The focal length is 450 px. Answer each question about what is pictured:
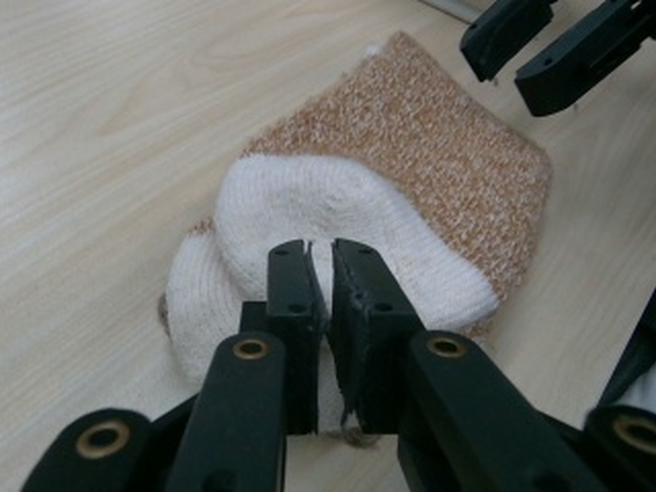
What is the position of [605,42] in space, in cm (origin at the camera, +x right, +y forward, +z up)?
(10.4, 17.7, 7.7)

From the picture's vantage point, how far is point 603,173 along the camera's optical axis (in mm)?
265

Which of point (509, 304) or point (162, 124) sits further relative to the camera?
point (162, 124)

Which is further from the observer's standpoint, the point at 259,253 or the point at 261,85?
the point at 261,85

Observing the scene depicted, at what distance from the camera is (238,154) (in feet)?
0.743

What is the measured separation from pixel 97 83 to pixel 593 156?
0.289 m

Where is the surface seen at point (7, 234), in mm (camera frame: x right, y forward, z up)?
(-137, 177, 5)

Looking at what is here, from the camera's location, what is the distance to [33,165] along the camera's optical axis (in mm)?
201

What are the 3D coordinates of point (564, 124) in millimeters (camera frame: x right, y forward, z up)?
(145, 287, 75)

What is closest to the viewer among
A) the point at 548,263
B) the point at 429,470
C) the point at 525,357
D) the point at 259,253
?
the point at 429,470

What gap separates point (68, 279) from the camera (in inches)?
6.73

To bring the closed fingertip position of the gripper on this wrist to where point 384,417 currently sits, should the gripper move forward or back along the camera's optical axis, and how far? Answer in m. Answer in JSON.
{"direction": "back", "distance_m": 0.038}

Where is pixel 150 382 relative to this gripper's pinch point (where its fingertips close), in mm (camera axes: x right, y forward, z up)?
(-62, 41, -42)

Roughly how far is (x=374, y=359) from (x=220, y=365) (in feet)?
0.086

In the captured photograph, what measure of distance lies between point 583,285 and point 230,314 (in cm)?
16.8

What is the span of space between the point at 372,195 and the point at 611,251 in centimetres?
16.0

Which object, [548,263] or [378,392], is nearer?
[378,392]

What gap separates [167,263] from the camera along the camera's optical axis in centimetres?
18.4

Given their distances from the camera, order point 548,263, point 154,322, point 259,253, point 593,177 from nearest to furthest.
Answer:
point 259,253 → point 154,322 → point 548,263 → point 593,177

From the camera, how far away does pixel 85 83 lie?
0.788 ft

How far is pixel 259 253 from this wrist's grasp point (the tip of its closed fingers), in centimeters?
2.2

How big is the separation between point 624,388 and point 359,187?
0.255m

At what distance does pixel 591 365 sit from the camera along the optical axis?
19.1cm

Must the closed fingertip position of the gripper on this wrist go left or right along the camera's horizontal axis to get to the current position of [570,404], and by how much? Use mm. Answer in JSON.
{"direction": "right", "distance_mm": 94}

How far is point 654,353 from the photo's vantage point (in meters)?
0.303

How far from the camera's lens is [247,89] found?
0.260 meters

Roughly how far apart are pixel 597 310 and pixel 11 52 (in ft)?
1.116
